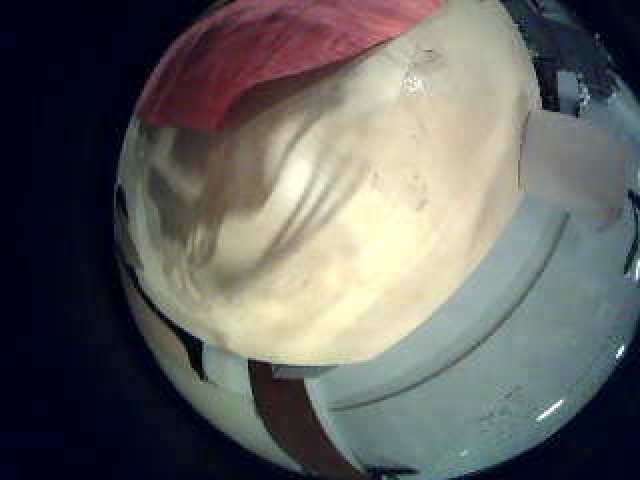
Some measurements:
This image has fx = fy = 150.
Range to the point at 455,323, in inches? approximately 22.1 in
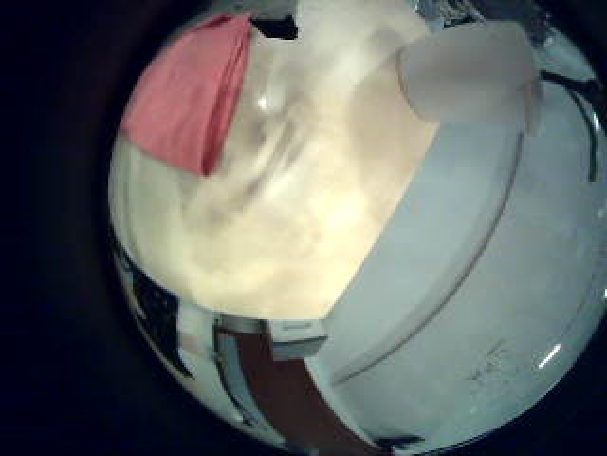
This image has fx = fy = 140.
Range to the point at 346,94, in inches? approximately 6.5 in
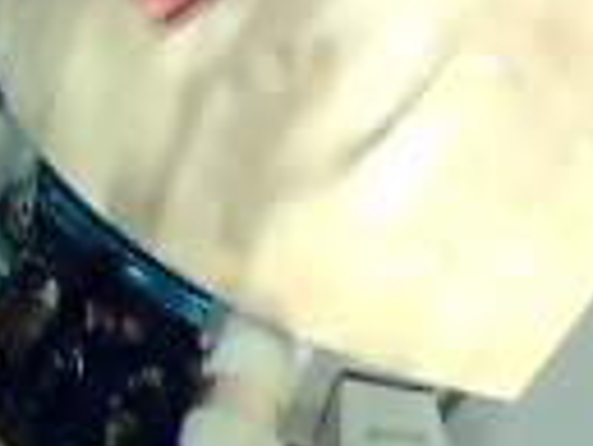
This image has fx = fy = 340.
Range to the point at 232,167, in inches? approximately 14.0 in
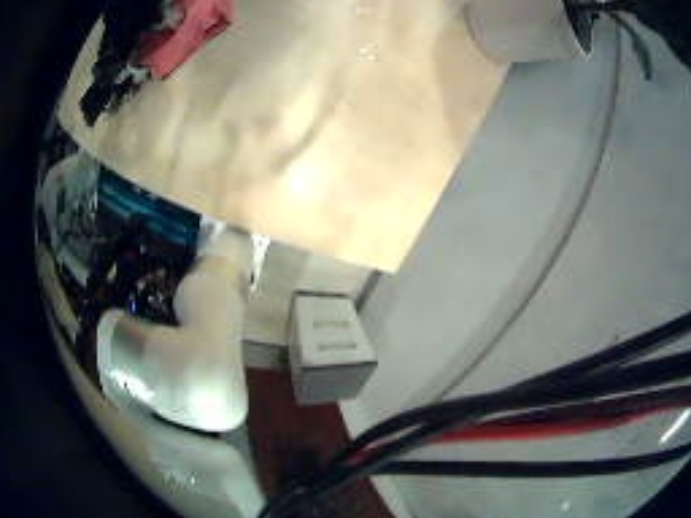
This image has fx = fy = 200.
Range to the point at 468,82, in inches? approximately 9.8 in
